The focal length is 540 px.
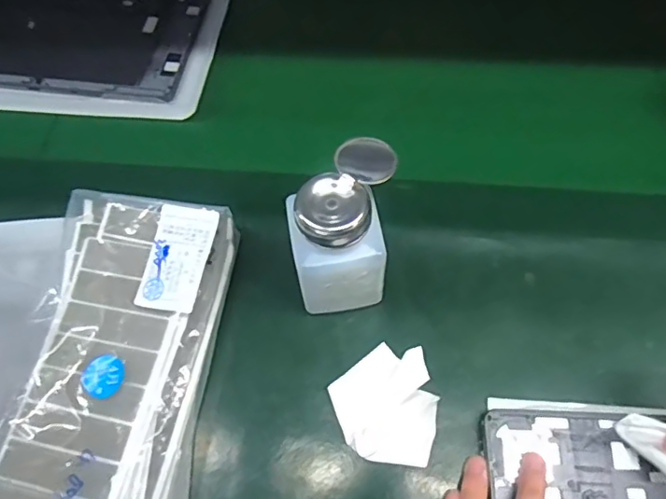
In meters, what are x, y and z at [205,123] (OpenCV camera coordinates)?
(-0.104, -0.104, 0.439)

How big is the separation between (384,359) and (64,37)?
0.42 metres

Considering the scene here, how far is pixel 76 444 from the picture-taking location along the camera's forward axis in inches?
11.89

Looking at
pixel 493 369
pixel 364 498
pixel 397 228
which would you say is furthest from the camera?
pixel 397 228

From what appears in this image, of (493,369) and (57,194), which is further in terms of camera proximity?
(57,194)

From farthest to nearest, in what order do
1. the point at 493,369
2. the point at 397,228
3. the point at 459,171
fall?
the point at 459,171
the point at 397,228
the point at 493,369

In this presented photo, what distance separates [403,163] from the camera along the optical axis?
42.9 centimetres

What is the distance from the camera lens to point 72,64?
478mm

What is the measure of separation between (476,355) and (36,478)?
0.27 metres

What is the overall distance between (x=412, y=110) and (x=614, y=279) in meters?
0.20

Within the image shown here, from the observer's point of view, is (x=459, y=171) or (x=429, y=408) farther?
(x=459, y=171)

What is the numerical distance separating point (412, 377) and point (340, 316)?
6.1cm

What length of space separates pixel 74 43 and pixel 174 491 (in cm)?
40.6

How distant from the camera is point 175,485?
31.3 cm

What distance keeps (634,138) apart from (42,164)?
0.47 metres

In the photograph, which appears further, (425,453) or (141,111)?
(141,111)

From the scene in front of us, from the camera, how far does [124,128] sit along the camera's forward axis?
0.44 metres

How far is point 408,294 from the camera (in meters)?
0.37

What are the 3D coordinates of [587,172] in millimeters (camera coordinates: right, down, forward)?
(191, -59, 416)

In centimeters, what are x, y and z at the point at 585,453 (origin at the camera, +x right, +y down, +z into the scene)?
(14.7, 11.9, 32.3)

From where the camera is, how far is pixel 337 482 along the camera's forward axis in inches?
12.66

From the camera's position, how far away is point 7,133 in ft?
1.45

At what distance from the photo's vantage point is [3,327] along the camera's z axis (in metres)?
0.35
